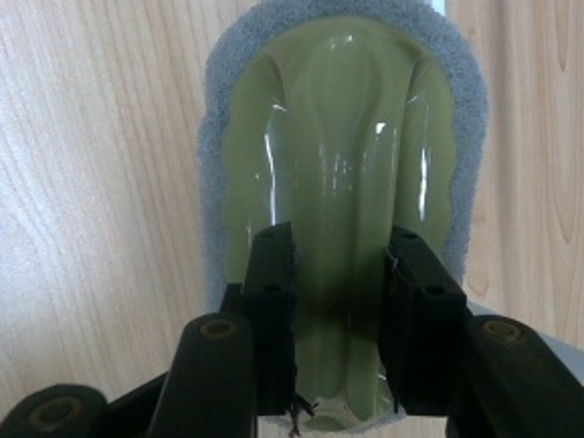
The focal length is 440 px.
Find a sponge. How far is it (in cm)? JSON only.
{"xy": [346, 122], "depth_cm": 8.5}
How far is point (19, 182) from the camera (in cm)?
17.1
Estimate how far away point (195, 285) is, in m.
0.199
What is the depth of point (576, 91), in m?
0.241
